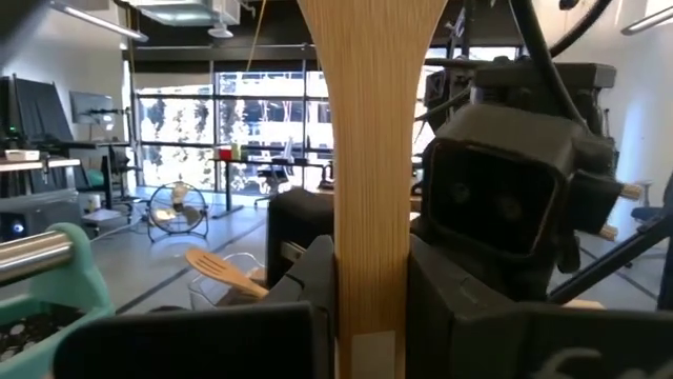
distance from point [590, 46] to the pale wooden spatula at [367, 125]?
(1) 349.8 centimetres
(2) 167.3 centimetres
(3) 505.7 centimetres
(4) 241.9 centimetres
(3)
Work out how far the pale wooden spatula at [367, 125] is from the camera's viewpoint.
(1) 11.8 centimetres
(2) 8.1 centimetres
(2)
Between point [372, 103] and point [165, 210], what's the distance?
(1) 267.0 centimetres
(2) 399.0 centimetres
(2)
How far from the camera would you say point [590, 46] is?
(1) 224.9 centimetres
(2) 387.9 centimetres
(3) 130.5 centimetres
(2)
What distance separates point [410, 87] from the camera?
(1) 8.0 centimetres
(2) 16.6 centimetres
(1)
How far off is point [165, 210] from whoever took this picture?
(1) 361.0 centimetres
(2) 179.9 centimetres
(1)
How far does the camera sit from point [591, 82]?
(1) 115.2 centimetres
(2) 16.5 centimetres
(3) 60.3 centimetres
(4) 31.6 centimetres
(2)
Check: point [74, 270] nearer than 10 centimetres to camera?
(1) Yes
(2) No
(2)
